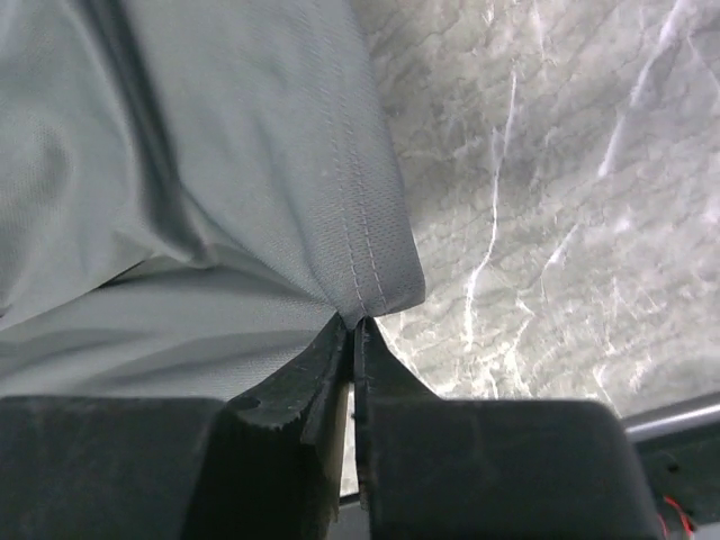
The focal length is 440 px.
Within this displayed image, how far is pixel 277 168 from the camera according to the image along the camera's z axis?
7.13 inches

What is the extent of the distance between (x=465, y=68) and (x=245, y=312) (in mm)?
145

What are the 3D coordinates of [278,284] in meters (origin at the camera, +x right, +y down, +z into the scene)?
(-0.043, 0.008, 0.210)

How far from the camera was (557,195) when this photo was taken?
0.193 metres

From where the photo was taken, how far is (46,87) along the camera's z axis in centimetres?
19.2

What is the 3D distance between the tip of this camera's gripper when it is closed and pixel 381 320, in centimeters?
8.1

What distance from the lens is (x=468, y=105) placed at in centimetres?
18.1

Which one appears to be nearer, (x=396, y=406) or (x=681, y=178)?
(x=396, y=406)

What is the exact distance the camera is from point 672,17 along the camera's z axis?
0.529ft

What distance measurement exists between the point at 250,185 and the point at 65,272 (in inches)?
4.34

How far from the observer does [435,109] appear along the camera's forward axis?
183 millimetres

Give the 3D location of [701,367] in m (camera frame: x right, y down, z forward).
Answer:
(0.170, 0.051, 0.223)

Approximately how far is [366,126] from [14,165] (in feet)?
0.572

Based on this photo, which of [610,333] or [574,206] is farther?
[610,333]

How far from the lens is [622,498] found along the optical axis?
29 millimetres

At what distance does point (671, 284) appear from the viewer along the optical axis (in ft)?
0.675

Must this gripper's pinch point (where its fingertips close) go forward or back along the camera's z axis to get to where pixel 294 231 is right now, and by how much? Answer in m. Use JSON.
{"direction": "forward", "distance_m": 0.039}

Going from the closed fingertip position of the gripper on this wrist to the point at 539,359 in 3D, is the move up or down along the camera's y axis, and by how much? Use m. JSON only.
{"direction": "down", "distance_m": 0.029}

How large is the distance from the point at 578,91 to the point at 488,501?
7.30 inches

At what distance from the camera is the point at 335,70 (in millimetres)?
161

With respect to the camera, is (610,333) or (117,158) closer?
(117,158)

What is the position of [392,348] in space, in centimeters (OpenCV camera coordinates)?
(1.2, 4.3, 23.6)

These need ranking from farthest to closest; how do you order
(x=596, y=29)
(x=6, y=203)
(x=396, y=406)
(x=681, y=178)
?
(x=6, y=203), (x=681, y=178), (x=596, y=29), (x=396, y=406)

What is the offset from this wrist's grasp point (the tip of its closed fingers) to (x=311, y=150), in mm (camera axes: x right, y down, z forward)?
(-17, -63, 16)

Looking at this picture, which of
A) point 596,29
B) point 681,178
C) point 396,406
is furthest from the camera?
point 681,178

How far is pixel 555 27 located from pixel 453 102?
4.5 centimetres

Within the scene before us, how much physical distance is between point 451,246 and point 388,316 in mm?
49
